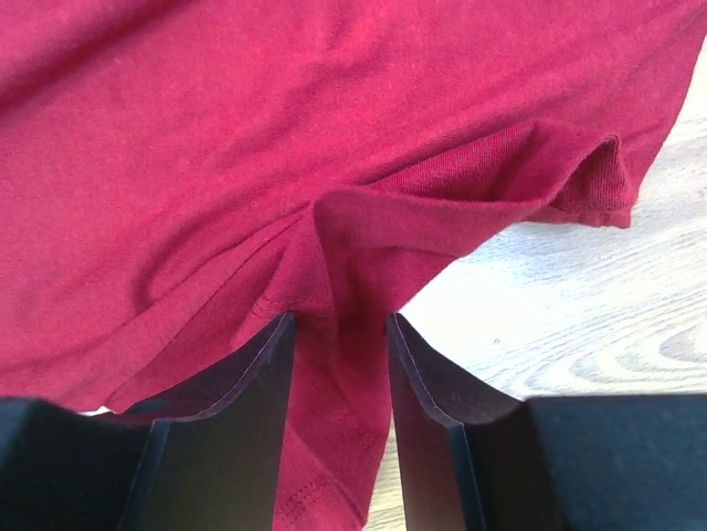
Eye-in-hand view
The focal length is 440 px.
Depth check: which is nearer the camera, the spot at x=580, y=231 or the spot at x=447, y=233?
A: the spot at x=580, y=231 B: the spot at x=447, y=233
B
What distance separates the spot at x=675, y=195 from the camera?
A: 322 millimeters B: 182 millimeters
B
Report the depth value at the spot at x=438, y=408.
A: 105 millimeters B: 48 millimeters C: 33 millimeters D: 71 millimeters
D
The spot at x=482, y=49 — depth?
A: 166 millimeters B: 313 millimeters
A
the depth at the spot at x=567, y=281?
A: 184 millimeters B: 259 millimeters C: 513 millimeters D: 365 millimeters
A
